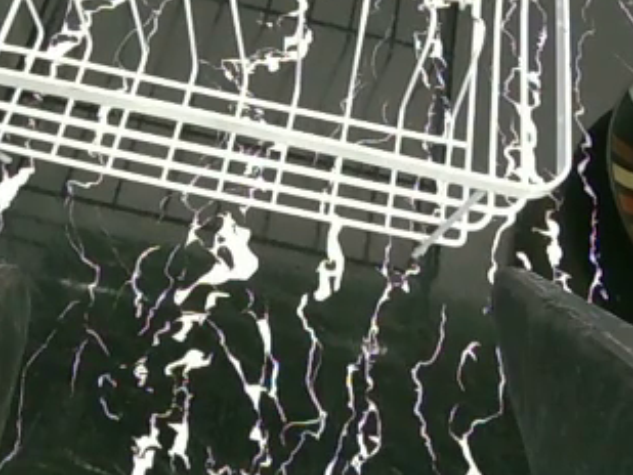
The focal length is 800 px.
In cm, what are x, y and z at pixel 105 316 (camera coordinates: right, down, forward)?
(-10.7, 4.0, 40.2)

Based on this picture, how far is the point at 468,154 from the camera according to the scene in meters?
0.476

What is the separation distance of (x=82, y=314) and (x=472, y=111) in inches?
10.16

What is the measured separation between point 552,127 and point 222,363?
10.05 inches

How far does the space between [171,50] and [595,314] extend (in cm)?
39.9

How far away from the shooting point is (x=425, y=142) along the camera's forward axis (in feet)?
1.572

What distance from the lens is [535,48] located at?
0.529 m

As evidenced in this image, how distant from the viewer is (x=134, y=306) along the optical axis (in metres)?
0.407

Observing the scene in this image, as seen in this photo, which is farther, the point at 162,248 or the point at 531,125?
the point at 531,125

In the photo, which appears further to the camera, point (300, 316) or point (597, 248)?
point (597, 248)

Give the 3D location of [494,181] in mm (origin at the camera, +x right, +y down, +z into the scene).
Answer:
(74, -24, 337)

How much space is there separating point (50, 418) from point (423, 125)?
0.878 feet

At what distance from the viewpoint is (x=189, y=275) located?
42.0 cm

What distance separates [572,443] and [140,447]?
296 millimetres

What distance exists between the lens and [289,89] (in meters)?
0.480

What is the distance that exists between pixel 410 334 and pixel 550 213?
11.9cm

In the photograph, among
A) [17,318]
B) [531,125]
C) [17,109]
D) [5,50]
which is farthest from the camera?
[531,125]

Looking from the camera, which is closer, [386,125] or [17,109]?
[17,109]

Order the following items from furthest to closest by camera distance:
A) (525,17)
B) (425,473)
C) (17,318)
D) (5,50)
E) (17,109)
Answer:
(525,17) > (5,50) > (17,109) > (425,473) > (17,318)

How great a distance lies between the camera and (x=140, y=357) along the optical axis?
0.397m

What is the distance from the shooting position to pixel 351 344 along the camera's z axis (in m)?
0.419

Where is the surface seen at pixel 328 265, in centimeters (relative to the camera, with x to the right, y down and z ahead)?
(0.6, 1.5, 43.6)

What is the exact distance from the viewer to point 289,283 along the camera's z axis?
42.7cm
